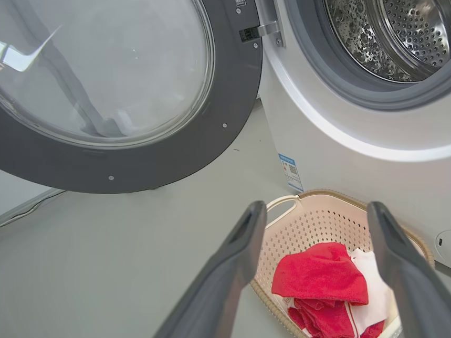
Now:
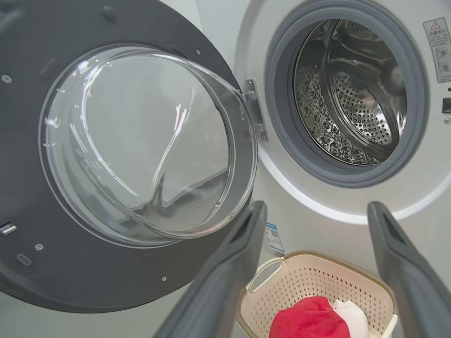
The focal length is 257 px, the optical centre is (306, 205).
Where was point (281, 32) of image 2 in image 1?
out of view
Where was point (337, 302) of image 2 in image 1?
[357, 251]
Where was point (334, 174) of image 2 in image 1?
[365, 89]
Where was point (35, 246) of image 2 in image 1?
out of view
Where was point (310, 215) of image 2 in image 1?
[331, 148]
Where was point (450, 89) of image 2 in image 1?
out of view
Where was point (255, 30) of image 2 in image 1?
out of view
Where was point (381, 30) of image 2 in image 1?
out of view
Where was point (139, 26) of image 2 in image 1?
out of view
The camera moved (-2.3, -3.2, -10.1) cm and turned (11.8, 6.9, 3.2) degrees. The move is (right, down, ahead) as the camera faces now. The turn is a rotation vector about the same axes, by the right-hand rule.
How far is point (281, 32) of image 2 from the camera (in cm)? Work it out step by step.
Match in image 1: out of view, so can't triangulate
Estimated depth ≈ 44.1 cm
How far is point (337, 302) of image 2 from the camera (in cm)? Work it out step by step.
Match in image 1: (357, 251)
Lens distortion: small
With the camera's turn undone = (357, 251) rotated by (-11.8, -6.9, -3.2) degrees = (331, 305)
Shift in x = 331 − 337 = -6 px, too small to triangulate
Estimated depth ≈ 59.1 cm
